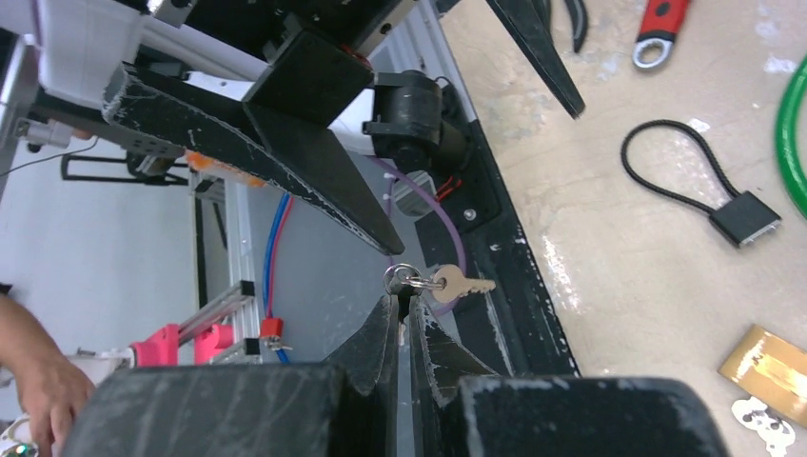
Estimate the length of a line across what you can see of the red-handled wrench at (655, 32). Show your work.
True span ≈ 3.2 cm
Edge pixels: (640, 27), (674, 38)
Span in the image = √((674 - 640)² + (38 - 27)²) = 36 px
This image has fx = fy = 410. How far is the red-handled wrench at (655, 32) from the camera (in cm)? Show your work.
Depth = focal length × true span / span in the image = 410 × 3.2 / 36 = 36.4 cm
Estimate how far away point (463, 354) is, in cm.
8.9
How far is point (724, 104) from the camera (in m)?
0.348
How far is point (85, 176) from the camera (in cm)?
207.2
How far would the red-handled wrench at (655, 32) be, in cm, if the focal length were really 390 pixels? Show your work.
Depth = focal length × true span / span in the image = 390 × 3.2 / 36 = 34.7 cm
